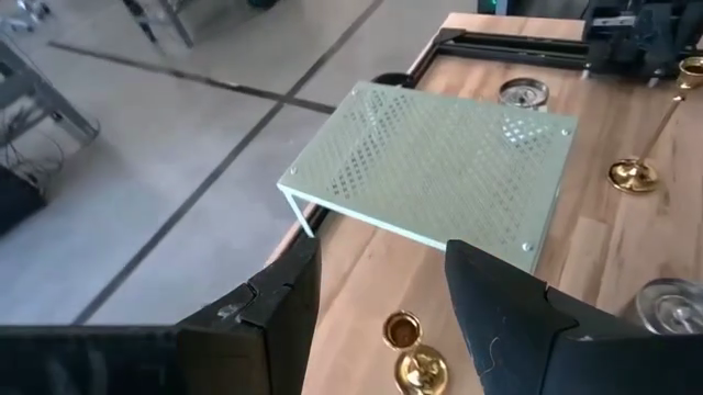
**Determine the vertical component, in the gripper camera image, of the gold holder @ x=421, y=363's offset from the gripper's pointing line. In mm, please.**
Nudge it 288 mm down.

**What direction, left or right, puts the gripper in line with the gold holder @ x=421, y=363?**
It's right for the gold holder @ x=421, y=363.

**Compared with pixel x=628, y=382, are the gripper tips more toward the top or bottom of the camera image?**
The gripper tips are closer to the top edge than pixel x=628, y=382.

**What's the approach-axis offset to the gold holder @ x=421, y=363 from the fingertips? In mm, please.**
Looks like 251 mm.

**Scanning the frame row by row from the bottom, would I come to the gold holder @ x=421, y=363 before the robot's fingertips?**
Yes.

